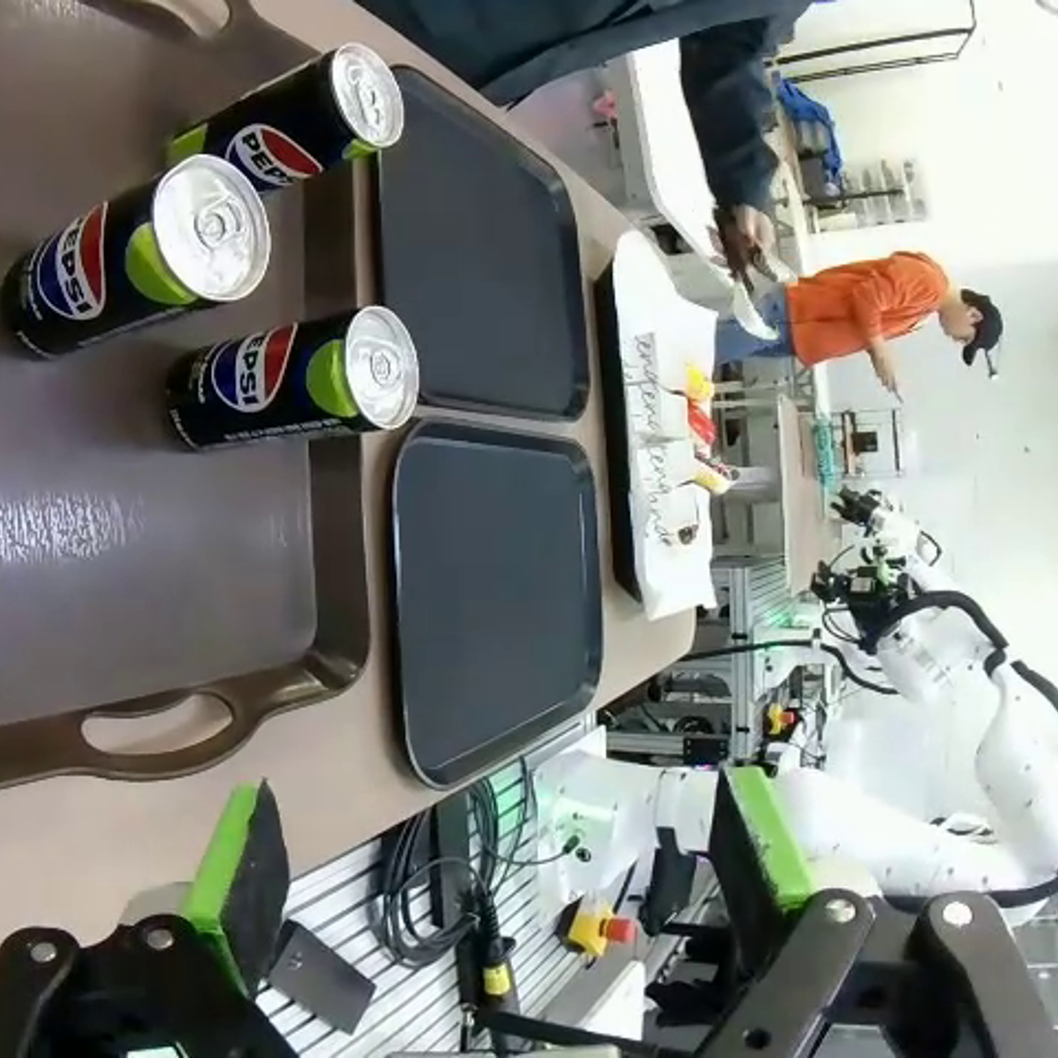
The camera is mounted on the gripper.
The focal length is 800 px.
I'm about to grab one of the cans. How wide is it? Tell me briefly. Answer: Roughly 46 mm.
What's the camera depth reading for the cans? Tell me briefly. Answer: The depth is 315 mm.
